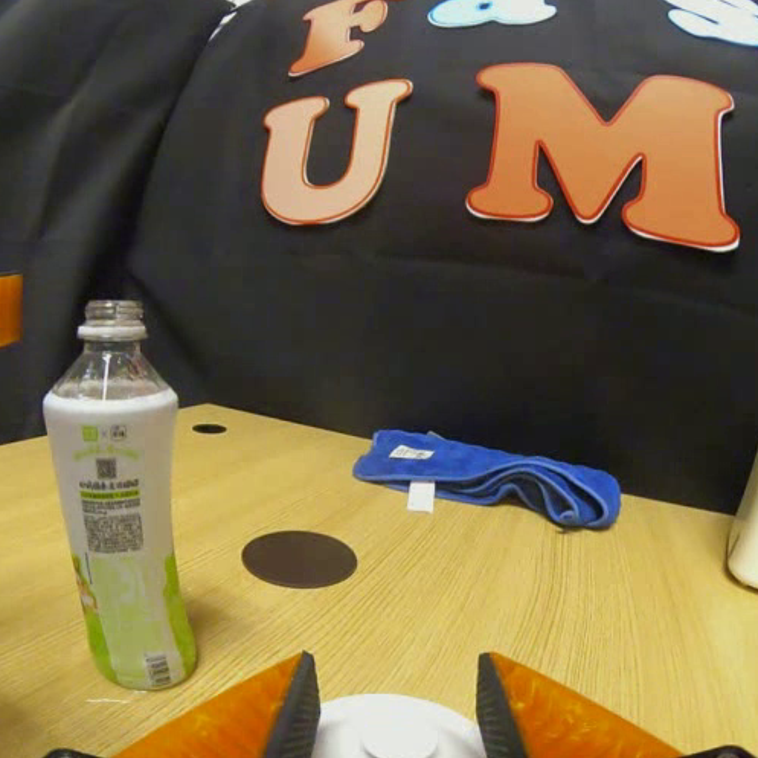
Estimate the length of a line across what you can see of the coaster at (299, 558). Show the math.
Real size: about 9.6 cm
Opposite edges: (243, 559), (357, 559)
Size in the image = 357 - 243 = 114 px
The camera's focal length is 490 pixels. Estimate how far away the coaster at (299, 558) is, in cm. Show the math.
Distance from the camera = focal length * real size / size in the image = 490 * 9.6 / 114 = 41.3 cm
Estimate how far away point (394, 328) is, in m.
0.722
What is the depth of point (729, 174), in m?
0.413
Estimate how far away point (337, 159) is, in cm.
67.3
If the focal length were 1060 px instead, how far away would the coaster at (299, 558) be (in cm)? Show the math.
Distance from the camera = focal length * real size / size in the image = 1060 * 9.6 / 114 = 89.3 cm
